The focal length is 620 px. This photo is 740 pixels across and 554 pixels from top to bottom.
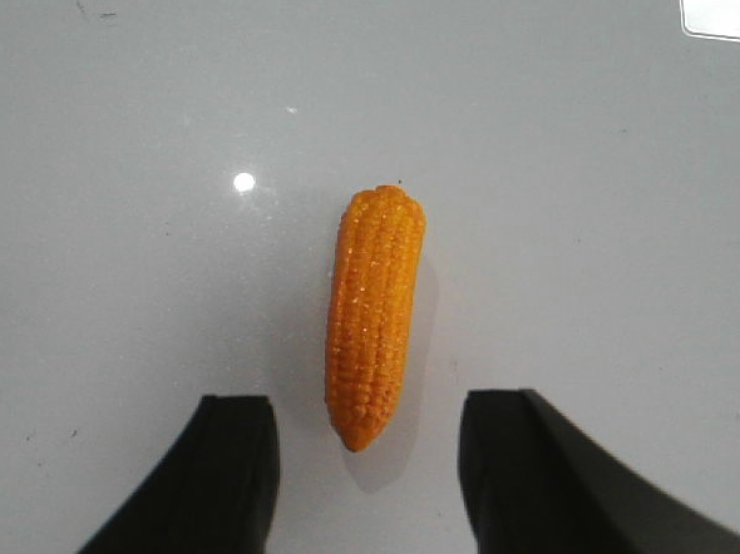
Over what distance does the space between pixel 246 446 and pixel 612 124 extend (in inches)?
14.31

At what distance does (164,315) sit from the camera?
1.115ft

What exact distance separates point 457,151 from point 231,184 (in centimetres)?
14.0

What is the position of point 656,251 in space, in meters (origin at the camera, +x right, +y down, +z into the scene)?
(0.163, -0.015, 0.359)

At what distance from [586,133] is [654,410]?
6.74 inches

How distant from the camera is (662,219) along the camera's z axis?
36.7 centimetres

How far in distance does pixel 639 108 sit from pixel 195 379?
0.316m

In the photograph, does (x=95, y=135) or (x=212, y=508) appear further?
(x=95, y=135)

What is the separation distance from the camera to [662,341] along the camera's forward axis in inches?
13.34

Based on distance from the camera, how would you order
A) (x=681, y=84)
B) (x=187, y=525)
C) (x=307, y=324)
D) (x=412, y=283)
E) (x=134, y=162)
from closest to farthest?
1. (x=187, y=525)
2. (x=412, y=283)
3. (x=307, y=324)
4. (x=134, y=162)
5. (x=681, y=84)

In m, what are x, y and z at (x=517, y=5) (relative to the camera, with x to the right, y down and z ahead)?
(0.101, -0.187, 0.430)

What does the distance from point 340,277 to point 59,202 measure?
184mm

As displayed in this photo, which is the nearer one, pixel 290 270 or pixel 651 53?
pixel 290 270

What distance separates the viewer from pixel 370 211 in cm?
32.0

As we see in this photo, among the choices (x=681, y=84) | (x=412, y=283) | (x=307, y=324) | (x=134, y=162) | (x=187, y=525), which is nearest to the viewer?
(x=187, y=525)

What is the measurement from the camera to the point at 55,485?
12.02 inches

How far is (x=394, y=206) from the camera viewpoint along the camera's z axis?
0.321 metres

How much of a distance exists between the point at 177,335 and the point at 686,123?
1.095 feet

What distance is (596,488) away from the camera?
8.3 centimetres

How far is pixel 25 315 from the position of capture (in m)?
0.337

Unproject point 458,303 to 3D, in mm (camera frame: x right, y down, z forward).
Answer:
(49, 15, 345)

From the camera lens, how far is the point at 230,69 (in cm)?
40.5

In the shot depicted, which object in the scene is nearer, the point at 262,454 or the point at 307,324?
the point at 262,454
